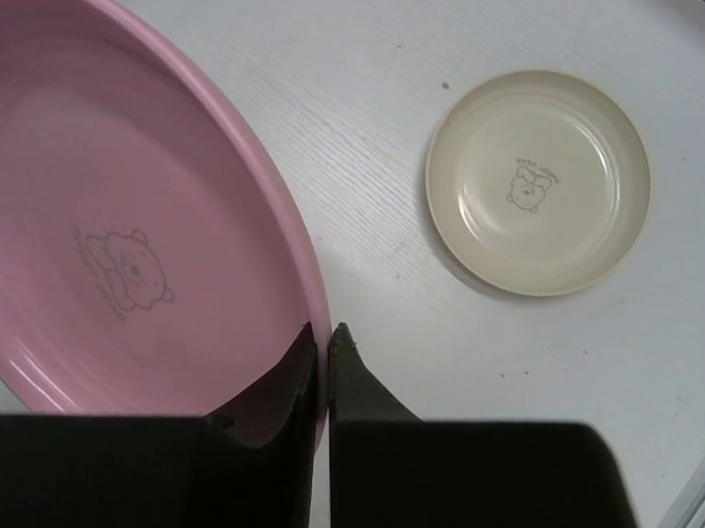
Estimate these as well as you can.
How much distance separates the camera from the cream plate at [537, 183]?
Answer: roughly 43.7 cm
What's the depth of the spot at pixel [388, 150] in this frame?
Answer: roughly 43.6 cm
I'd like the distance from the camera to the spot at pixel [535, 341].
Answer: roughly 42.6 cm
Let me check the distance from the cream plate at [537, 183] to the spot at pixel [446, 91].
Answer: roughly 11.9 cm
